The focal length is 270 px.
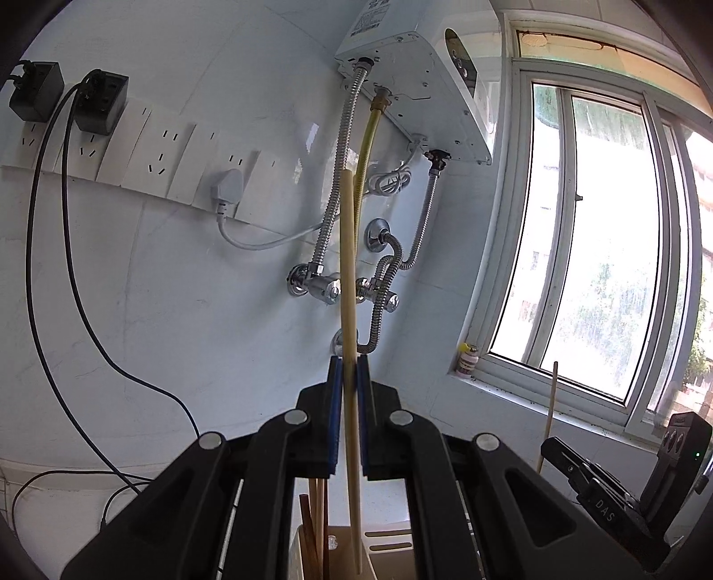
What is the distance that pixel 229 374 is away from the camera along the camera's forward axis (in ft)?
1.146

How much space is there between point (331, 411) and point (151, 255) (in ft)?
0.873

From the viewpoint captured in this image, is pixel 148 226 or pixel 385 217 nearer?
pixel 148 226

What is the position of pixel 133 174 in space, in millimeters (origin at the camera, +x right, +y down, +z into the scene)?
(-215, -122, 182)

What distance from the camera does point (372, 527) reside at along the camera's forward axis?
0.602 ft

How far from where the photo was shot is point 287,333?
1.344 feet

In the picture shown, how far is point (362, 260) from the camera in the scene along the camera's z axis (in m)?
0.490

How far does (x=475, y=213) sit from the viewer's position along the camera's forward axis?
1.955 feet

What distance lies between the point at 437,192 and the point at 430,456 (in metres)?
0.683

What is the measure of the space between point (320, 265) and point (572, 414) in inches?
25.42

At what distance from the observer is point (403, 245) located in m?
0.577

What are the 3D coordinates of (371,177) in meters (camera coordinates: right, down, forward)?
(0.031, -0.200, 0.418)

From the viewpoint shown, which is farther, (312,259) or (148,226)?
(312,259)

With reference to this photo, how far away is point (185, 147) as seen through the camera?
213 millimetres

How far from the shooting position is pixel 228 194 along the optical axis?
25.4 centimetres

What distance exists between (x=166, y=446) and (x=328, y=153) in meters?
0.490

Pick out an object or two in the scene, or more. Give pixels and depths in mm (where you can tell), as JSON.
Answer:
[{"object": "pale chopstick", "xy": [348, 277], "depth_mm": 133}, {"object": "utensil holder", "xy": [383, 549]}]

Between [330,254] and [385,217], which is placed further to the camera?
[385,217]
